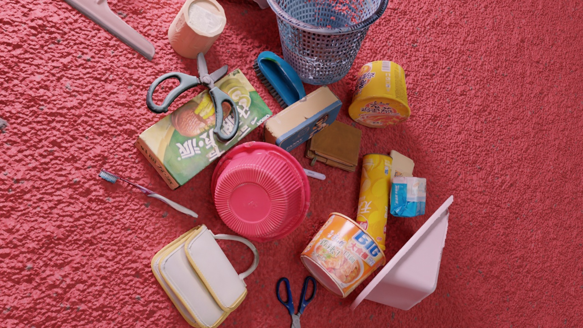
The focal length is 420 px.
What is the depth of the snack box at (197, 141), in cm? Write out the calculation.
Edge pixels: (153, 166), (254, 88)
Physical span parallel to the image plane ≈ 24.0 cm
Apparent span = √((254 - 153)² + (166 - 88)²) = 128 px
Distance from the camera = focal length × physical span / apparent span = 420 × 24.0 / 128 = 78.8 cm
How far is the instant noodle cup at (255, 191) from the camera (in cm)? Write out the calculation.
Edge pixels: (260, 141), (260, 242)
Physical span parallel to the image plane ≈ 18.0 cm
Apparent span = 242 - 141 = 101 px
Distance from the camera = focal length × physical span / apparent span = 420 × 18.0 / 101 = 74.9 cm
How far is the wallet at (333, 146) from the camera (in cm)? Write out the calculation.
Edge pixels: (307, 141), (359, 149)
Physical span parallel to the image plane ≈ 11.9 cm
Apparent span = √((359 - 307)² + (149 - 141)²) = 53 px
Distance from the camera = focal length × physical span / apparent span = 420 × 11.9 / 53 = 94.3 cm
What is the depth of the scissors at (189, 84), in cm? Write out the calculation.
Edge pixels: (149, 87), (238, 126)
Physical span parallel to the image plane ≈ 17.2 cm
Apparent span = √((238 - 149)² + (126 - 87)²) = 97 px
Distance from the camera = focal length × physical span / apparent span = 420 × 17.2 / 97 = 74.5 cm
